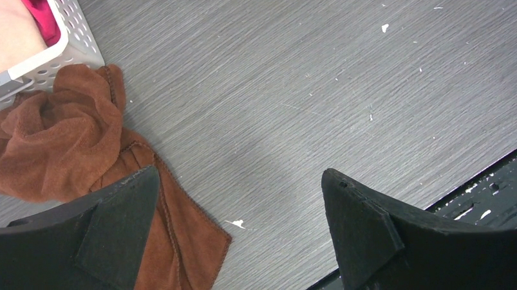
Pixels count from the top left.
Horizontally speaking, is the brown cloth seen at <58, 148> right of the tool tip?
Nope
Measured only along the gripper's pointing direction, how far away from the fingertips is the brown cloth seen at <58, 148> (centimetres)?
About 7.8cm, forward only.
